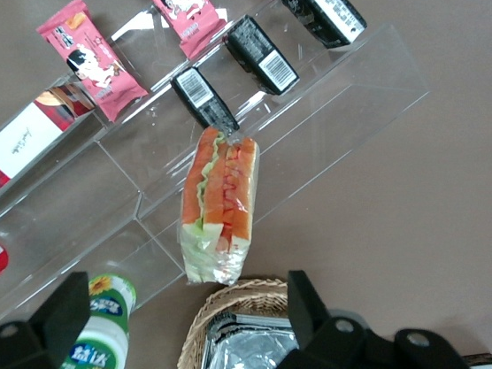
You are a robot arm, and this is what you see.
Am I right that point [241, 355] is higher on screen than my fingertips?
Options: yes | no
no
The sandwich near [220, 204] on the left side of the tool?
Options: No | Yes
No
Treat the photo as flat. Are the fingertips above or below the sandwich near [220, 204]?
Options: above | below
below
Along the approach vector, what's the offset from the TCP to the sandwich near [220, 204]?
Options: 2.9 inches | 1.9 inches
2.9 inches
